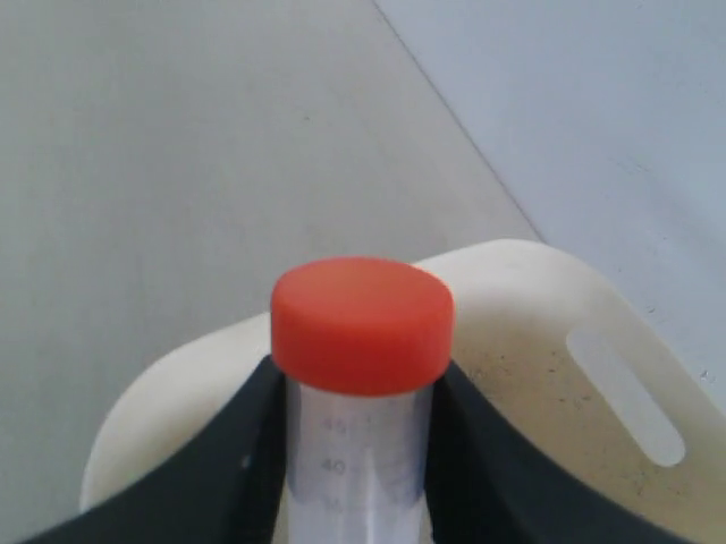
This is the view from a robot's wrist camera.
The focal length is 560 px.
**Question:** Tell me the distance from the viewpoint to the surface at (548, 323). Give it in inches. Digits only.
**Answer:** 11.6

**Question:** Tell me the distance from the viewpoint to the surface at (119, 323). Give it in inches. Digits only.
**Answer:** 13.8

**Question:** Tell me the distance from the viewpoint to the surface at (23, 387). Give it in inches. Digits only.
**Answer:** 12.5

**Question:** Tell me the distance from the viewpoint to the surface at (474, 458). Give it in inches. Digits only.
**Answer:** 3.1

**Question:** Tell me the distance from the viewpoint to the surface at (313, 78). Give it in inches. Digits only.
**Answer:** 21.3

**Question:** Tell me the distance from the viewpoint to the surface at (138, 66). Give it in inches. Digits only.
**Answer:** 19.8

